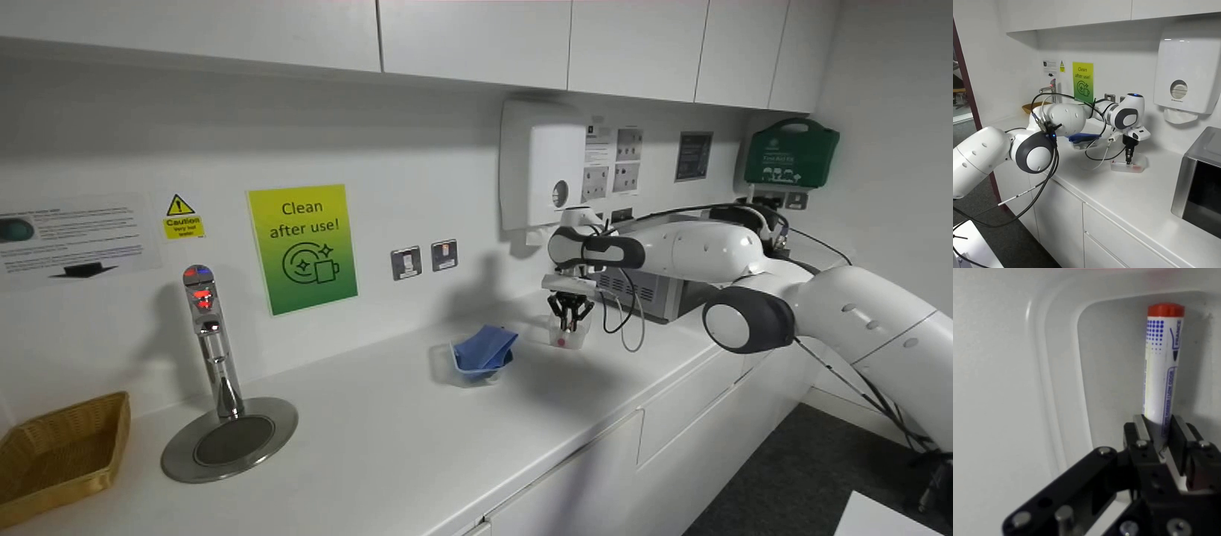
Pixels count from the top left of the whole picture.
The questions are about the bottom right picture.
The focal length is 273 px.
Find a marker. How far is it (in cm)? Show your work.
Position in the image: (1162, 365)
Opposite edges: (1144, 375), (1176, 378)
Size in the image = √((1176 - 1144)² + (378 - 375)²) = 32 px
Actual size ≈ 1.8 cm
Depth = focal length × actual size / size in the image = 273 × 1.8 / 32 = 15.4 cm
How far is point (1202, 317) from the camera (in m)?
0.167
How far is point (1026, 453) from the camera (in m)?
0.195
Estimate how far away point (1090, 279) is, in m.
0.159
